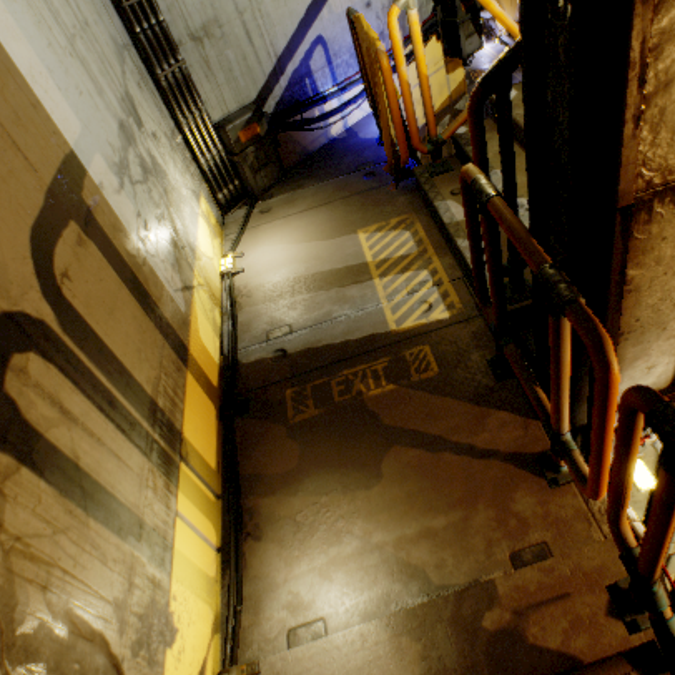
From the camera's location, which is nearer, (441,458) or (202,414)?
(441,458)

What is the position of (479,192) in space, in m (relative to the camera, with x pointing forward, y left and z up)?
(2.32, -0.65, 0.67)

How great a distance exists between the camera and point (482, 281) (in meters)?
3.11

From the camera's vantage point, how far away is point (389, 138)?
181 inches

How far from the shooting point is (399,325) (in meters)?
3.76

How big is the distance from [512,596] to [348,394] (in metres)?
1.47

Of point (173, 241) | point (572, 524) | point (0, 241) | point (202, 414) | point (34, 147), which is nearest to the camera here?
point (0, 241)

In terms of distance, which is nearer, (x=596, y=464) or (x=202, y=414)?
(x=596, y=464)

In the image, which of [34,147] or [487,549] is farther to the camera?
[487,549]

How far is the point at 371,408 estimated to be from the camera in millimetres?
3378

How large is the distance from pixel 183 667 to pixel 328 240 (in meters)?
3.18

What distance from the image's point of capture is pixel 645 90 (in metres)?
1.52

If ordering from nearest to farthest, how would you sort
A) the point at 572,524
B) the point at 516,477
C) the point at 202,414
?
the point at 572,524
the point at 516,477
the point at 202,414

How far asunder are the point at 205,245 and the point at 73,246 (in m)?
2.10

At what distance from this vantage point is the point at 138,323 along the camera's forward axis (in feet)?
9.54

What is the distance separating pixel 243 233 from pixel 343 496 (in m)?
2.89

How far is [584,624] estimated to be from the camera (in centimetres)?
234

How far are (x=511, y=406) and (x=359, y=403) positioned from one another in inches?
36.6

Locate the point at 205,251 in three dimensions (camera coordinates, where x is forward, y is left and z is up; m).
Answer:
(4.49, 1.08, 0.74)

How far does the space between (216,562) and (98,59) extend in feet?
10.3

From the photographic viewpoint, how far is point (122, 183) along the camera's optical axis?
10.5ft

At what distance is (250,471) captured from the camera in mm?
3343

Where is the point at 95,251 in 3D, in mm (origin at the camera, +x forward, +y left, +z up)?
(2664, 1160, 433)
